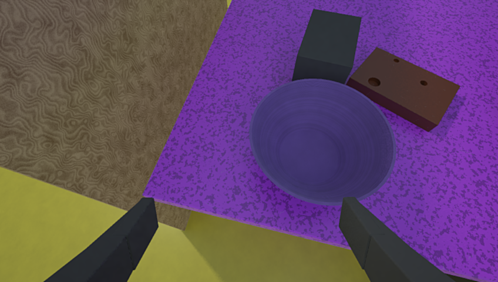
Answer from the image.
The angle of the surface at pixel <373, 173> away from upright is 28 deg.
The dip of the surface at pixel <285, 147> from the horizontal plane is 0 deg.
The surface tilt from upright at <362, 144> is 33 deg.
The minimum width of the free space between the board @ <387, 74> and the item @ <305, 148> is 77 mm.
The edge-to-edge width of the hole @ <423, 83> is 11 mm.
